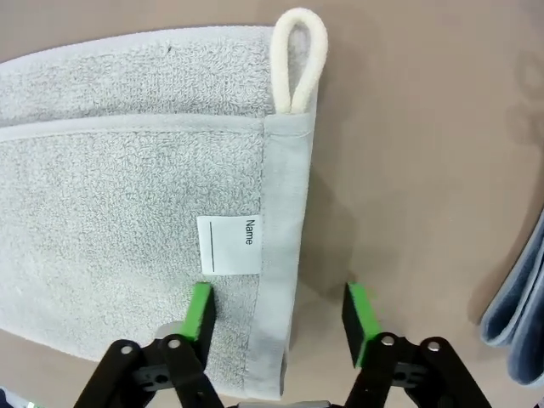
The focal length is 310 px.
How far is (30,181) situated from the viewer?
0.409ft

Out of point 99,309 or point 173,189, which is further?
point 99,309

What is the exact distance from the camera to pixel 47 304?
16.2 centimetres

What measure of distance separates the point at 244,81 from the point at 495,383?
0.35 m

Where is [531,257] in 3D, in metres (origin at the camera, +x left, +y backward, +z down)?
(-0.154, -0.135, 0.029)

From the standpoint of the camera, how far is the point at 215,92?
10.9cm

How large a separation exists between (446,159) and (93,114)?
0.505 feet

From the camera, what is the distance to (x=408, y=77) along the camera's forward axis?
10.5 centimetres

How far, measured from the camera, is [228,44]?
101 millimetres

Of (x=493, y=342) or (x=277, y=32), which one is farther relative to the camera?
(x=493, y=342)

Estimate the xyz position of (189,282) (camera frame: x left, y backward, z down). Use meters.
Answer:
(0.041, -0.145, 0.036)

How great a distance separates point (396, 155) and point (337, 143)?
26 mm

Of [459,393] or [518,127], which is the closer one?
[459,393]

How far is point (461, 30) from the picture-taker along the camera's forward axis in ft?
0.31

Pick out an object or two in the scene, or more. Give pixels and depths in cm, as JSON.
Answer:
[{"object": "white label", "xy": [229, 245], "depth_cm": 13.4}]

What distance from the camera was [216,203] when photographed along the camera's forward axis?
4.96 inches

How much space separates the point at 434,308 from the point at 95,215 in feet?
0.63

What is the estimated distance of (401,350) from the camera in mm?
95
